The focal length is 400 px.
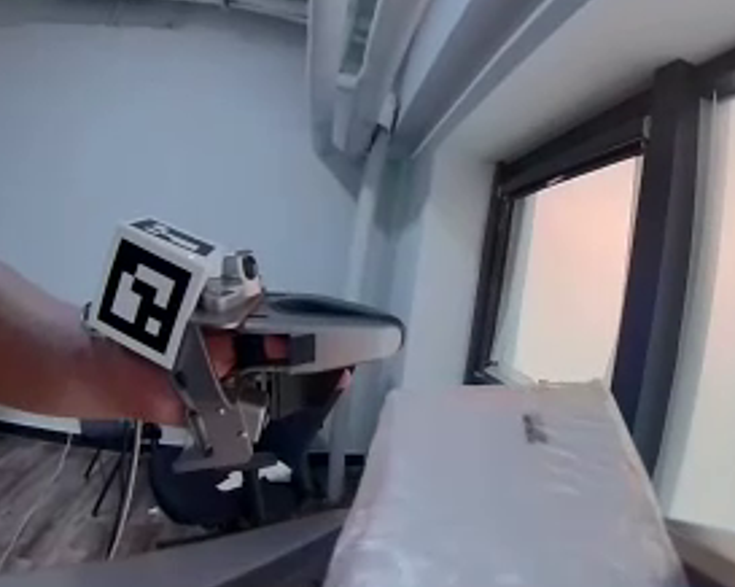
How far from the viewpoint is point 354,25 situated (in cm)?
222.2

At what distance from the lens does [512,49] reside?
35.99 inches

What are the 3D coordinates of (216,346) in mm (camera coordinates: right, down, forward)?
(-87, 29, 244)

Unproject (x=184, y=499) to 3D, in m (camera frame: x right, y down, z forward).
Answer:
(-0.670, 0.683, 1.362)

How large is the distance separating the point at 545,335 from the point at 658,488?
0.631 meters

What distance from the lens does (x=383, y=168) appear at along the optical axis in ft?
7.107

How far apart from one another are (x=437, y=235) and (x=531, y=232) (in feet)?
1.216

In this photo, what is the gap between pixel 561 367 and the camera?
1.076m

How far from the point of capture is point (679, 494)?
59.6 centimetres

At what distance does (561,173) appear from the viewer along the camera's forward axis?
1099 millimetres

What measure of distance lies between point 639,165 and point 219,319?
0.943 metres

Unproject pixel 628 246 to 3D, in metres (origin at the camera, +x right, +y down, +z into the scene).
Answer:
(0.599, -0.122, 0.817)

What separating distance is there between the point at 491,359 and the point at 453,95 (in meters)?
1.062

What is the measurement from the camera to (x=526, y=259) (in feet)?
4.633

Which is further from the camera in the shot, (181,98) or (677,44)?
(181,98)

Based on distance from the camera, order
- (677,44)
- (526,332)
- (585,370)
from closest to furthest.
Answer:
(677,44) < (585,370) < (526,332)

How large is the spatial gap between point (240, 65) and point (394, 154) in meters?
1.130

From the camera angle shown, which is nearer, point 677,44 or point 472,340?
point 677,44

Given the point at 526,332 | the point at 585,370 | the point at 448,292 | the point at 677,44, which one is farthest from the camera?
the point at 448,292

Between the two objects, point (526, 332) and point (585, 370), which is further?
point (526, 332)

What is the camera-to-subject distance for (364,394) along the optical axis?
238.9 cm

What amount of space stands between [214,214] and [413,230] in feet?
4.386

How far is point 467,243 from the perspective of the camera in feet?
5.231
